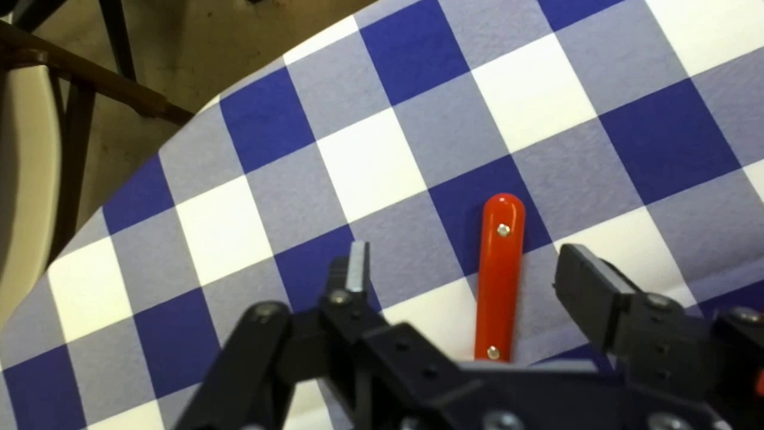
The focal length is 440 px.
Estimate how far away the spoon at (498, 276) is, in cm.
17.8
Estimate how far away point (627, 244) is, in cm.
18.6
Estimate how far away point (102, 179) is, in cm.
111.7
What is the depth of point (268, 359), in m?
0.094
